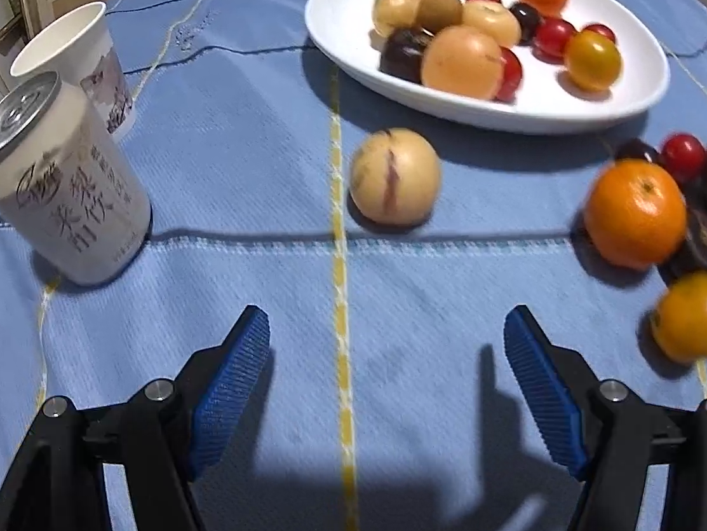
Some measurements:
Q: To get the white oval plate at <340, 4> over to the paper cup, would it have to go right or left in the image?
A: left
Q: which way does the pale round fruit at <396, 168> need to move to get to the paper cup? left or right?
A: left
Q: To get to the pale round fruit at <396, 168> in this view, which way must the orange at <636, 214> slide, left or right?
A: left
Q: Is the pale round fruit at <396, 168> too wide to fit between gripper fingers that open to 5 centimeters? (yes/no)
A: no
